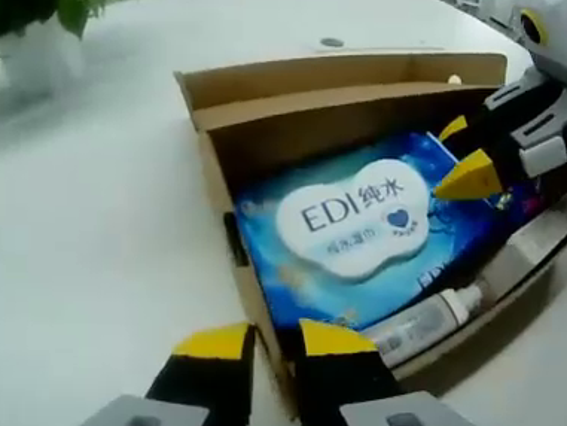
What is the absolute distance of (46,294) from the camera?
0.190m

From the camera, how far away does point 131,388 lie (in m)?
0.161

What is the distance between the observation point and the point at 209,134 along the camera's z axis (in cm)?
17.4

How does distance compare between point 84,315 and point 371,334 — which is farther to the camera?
point 84,315

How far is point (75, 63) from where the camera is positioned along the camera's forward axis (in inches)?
15.06

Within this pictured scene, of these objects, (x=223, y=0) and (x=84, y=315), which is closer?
(x=84, y=315)

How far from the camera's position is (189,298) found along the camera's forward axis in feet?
0.665

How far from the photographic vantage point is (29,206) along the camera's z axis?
23.9 cm

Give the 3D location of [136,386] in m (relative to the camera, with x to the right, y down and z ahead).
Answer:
(-0.091, 0.112, 0.162)

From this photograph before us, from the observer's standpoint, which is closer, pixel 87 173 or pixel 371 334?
pixel 371 334

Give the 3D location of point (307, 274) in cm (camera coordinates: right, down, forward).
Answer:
(1.4, 3.6, 18.3)

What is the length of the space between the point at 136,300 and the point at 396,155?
219 mm

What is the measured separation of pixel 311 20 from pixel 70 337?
2.103 ft

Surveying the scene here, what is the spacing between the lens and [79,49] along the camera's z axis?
39.4cm

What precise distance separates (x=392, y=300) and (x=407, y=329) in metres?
0.022

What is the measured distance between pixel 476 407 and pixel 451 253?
0.373 ft

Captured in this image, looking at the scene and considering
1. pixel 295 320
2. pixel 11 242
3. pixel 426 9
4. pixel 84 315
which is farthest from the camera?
pixel 426 9

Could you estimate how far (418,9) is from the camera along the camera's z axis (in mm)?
702

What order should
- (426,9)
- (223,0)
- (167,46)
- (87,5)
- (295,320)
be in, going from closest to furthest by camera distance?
(295,320)
(87,5)
(167,46)
(223,0)
(426,9)

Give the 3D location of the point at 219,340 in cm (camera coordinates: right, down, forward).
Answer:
(-2.0, 4.1, 9.4)

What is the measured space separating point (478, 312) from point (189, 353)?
7.54 inches

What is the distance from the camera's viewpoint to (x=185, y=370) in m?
0.076

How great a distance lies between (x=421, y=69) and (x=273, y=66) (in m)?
0.201
